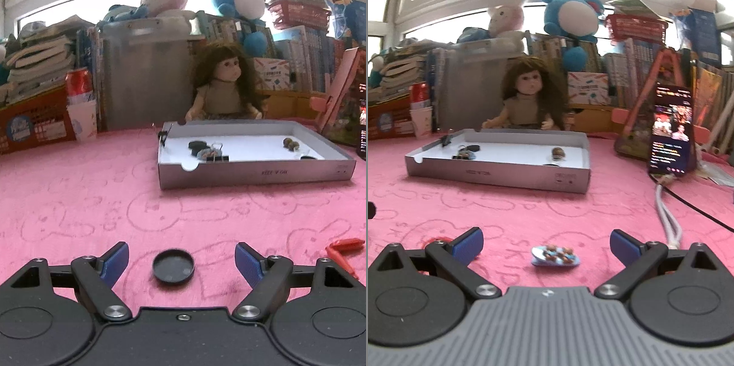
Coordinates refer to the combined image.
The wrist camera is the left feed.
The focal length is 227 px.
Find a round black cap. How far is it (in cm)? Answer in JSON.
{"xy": [173, 265], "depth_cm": 17.4}
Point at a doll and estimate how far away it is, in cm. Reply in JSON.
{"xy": [226, 88], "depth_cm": 48.9}
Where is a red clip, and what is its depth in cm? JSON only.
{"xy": [343, 249], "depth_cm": 16.9}
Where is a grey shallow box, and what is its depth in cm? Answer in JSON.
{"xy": [257, 175], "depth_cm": 28.0}
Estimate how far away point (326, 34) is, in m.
0.516
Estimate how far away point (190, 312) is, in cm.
6.1
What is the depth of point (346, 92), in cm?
38.2
